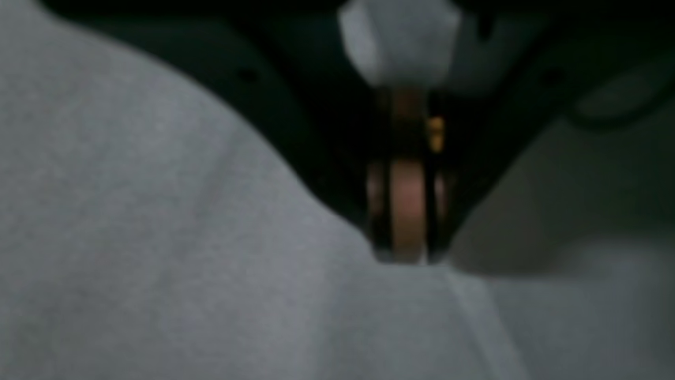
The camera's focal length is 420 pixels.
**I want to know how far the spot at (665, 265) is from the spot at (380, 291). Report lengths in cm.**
Approximately 11 cm

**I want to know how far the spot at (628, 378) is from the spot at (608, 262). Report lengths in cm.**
Approximately 5 cm

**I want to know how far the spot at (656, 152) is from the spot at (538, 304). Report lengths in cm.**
Approximately 7 cm

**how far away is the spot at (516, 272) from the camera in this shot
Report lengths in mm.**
Approximately 143 mm

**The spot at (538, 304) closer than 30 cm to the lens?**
Yes

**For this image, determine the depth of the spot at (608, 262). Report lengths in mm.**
Approximately 146 mm

